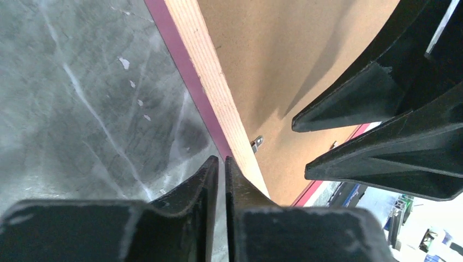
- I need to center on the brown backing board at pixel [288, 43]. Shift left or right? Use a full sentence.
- Relative to the end effector, the brown backing board at pixel [288, 43] falls on the right.
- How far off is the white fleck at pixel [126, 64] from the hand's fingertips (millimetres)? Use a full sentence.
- Right now, the white fleck at pixel [126, 64] is 76 millimetres from the gripper tips.
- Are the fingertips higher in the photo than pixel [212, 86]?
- No.
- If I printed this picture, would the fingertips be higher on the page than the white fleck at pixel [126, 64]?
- No.
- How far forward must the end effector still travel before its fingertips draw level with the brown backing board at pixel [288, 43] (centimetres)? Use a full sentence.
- Only counting the approach direction, the brown backing board at pixel [288, 43] is forward of the fingertip plane by 7.5 centimetres.
